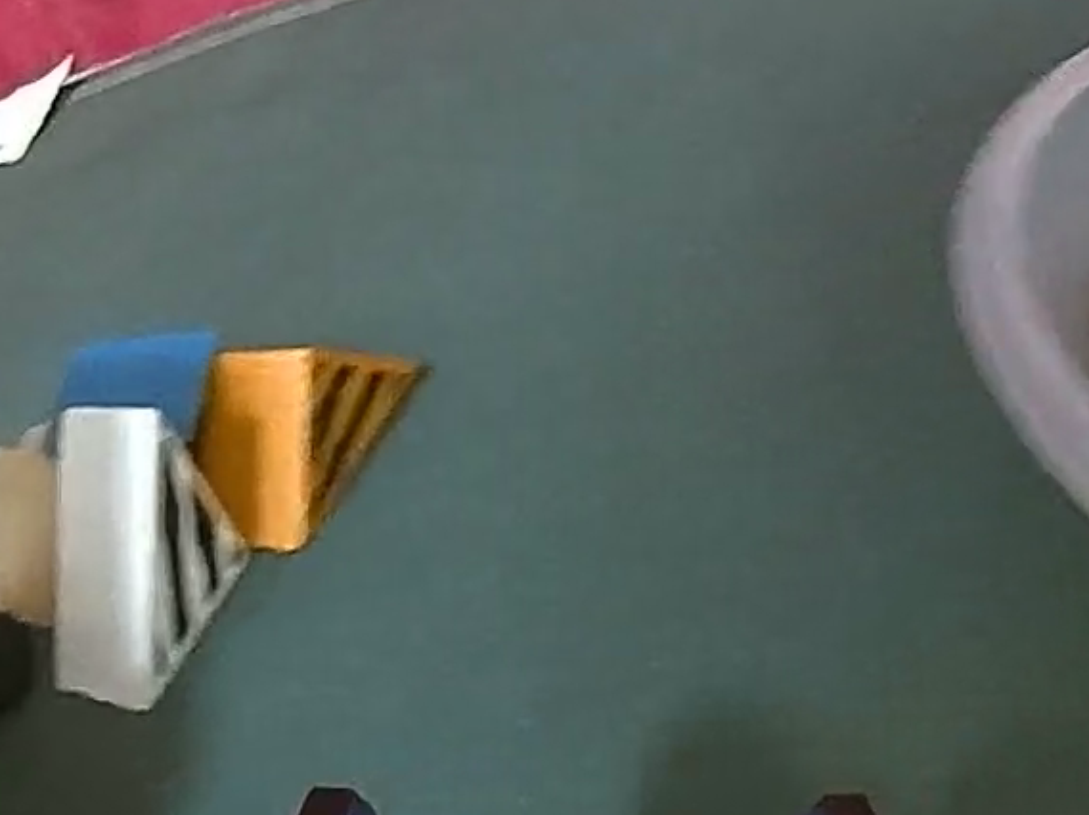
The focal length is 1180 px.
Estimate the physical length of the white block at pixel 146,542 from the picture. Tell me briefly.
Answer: close to 57 mm
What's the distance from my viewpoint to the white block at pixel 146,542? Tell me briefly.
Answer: I'd estimate 217 mm.
